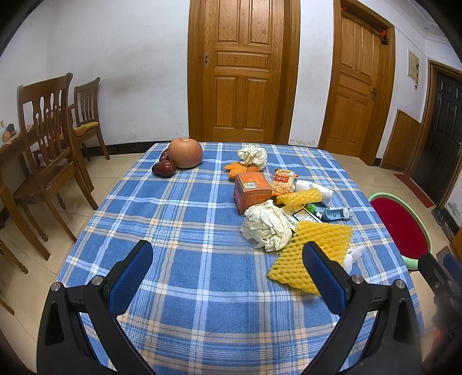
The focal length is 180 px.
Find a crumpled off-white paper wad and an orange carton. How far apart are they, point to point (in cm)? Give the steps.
Crumpled off-white paper wad: pixel (267, 225), depth ≈ 20.4 cm
Orange carton: pixel (251, 193), depth ≈ 24.2 cm
Gap across the image ≈ 4.0 cm
Depth gap = 24.2 - 20.4 = 3.8 cm
Distance = √(gap across the image² + depth gap²) = √(4.0² + 3.8²) = 5.5 cm
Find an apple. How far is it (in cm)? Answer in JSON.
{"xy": [185, 153], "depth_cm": 34.7}
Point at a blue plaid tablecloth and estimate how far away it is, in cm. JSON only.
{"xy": [202, 260], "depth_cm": 20.3}
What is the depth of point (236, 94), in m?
1.59
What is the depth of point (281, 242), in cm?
19.8
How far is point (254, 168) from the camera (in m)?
0.33
